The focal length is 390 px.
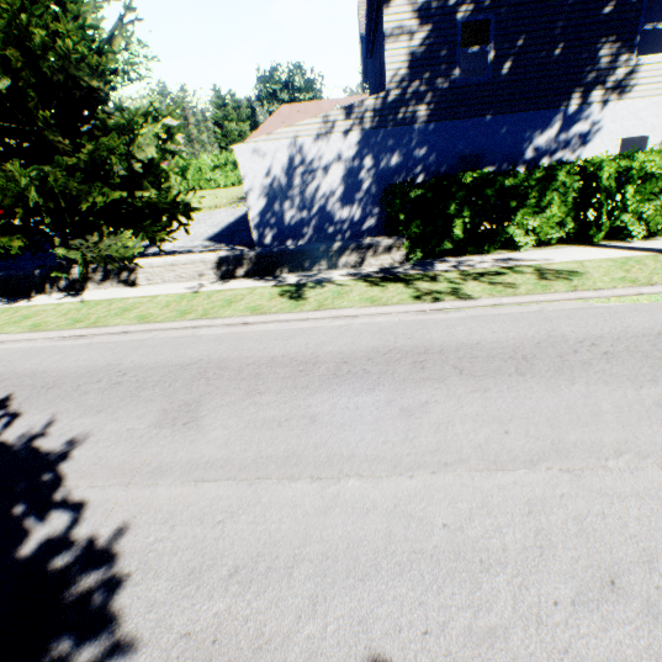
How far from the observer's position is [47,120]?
969cm

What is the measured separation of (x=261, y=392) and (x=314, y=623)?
341cm

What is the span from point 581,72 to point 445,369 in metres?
11.3

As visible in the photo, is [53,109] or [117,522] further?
[53,109]

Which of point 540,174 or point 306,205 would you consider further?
point 306,205

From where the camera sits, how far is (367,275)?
1027 centimetres

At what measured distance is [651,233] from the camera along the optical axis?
10.5 meters

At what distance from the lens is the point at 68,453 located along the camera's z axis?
5.35m

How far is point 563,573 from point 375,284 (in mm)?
7154

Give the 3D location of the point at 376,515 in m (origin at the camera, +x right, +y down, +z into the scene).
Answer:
(0.45, 1.84, 3.93)

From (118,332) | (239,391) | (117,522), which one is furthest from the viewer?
(118,332)

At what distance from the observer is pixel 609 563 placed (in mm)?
3260

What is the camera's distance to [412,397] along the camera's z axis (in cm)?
558

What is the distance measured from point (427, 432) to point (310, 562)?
210cm

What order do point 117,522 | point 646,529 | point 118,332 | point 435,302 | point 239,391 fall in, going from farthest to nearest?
point 118,332, point 435,302, point 239,391, point 117,522, point 646,529

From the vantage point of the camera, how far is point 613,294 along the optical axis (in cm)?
776

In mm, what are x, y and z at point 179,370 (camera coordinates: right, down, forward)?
(-2691, 693, 7056)

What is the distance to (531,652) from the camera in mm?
2790

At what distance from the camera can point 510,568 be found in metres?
3.32

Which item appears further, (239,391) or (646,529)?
(239,391)

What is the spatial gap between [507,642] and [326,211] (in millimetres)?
12746

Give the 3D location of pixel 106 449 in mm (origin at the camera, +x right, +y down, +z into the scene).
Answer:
(-2994, 1574, 5327)

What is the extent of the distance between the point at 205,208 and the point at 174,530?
25.5 meters
